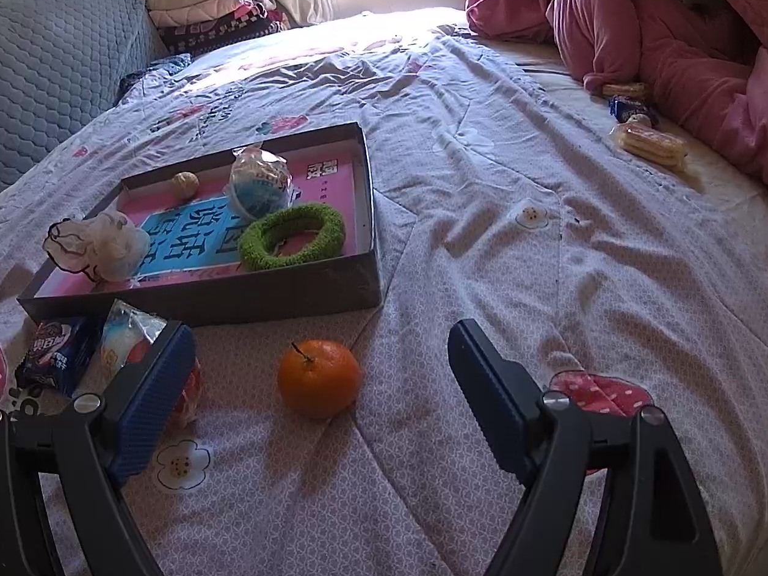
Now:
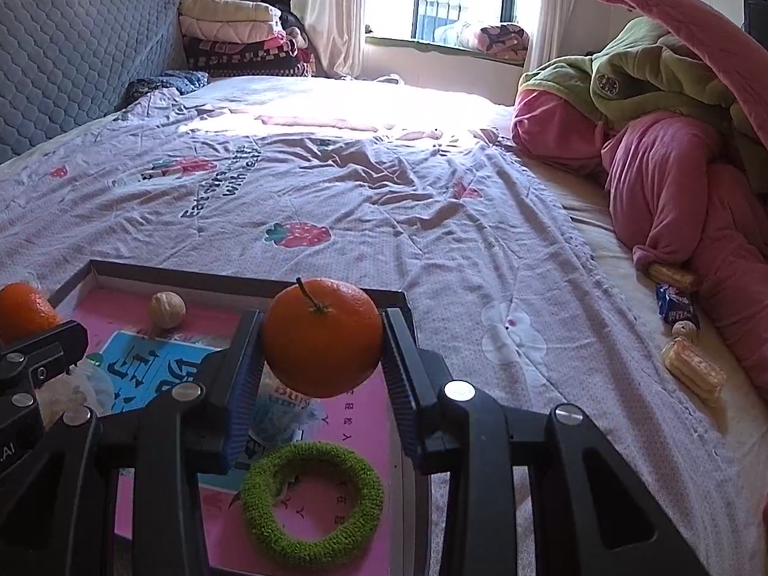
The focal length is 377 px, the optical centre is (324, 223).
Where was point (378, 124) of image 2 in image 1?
[344, 44]
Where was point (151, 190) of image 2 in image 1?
[160, 134]
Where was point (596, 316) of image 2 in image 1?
[535, 115]
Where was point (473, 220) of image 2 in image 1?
[426, 83]
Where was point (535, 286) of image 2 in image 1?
[484, 112]
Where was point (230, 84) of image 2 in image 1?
[212, 56]
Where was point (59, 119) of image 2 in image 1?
[66, 124]
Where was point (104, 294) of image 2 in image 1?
[136, 201]
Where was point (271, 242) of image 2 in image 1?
[261, 134]
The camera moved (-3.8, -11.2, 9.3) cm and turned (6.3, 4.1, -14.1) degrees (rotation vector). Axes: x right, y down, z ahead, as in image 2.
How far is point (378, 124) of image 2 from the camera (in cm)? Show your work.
Same point in image 1: (344, 44)
Lens distortion: too large to triangulate
Estimated depth ≈ 82.7 cm
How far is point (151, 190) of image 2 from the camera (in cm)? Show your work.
Same point in image 1: (160, 134)
Lens distortion: too large to triangulate
Estimated depth ≈ 50.4 cm
